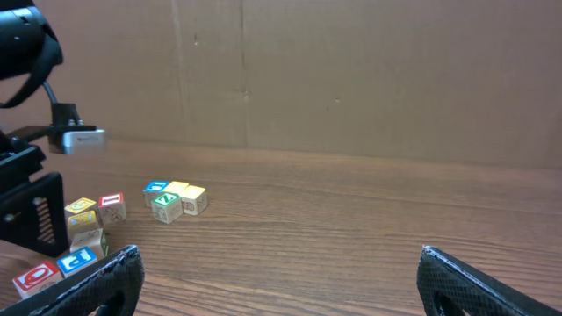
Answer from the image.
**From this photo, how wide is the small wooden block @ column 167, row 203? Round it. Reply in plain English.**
4 centimetres wide.

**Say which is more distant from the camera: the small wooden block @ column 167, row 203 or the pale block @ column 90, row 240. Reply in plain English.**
The small wooden block is the farther one.

